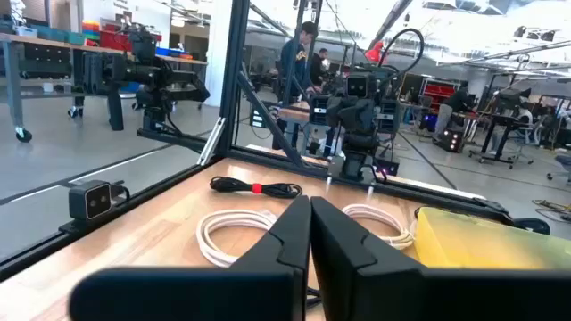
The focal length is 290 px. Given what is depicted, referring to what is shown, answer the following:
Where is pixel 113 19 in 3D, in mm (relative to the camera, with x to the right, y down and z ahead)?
(-2444, -2009, 4111)

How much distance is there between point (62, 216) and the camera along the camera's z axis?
186.7cm

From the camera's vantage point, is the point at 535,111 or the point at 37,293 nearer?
the point at 37,293

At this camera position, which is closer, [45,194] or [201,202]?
[201,202]

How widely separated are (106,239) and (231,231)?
17.2cm

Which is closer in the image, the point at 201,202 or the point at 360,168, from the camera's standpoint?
the point at 201,202

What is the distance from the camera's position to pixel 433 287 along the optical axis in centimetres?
3.6

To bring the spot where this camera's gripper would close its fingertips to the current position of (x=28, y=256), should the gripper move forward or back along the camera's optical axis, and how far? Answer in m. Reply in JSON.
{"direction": "forward", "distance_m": 0.221}

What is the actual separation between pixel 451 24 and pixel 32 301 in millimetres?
6203

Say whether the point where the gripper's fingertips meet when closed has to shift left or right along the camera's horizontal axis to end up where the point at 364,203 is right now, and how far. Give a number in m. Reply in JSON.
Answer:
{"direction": "right", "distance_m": 0.172}

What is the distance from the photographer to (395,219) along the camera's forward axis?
1.832ft

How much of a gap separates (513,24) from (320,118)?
6.044 meters

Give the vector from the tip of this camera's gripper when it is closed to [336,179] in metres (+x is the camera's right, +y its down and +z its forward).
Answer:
(0.125, 0.034, 0.642)

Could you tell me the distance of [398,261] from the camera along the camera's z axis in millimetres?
61

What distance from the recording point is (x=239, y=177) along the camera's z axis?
2.259ft

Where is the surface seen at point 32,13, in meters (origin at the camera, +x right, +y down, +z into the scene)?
(-2.680, -1.549, 3.065)

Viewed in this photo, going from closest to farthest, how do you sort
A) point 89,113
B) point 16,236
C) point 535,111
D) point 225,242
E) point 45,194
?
point 225,242 → point 16,236 → point 45,194 → point 89,113 → point 535,111

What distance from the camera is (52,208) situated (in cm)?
193.2

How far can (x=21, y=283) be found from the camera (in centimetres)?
30.0

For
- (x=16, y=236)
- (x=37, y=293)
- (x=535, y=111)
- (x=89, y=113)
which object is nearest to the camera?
(x=37, y=293)

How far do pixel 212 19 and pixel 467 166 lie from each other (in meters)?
5.175

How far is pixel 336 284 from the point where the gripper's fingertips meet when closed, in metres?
0.037

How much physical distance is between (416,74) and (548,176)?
9.148 feet

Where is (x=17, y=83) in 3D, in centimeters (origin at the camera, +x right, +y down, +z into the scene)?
(-262.8, -74.9, 283.0)

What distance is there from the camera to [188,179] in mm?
629

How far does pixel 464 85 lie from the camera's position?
5356 mm

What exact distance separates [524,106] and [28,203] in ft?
22.640
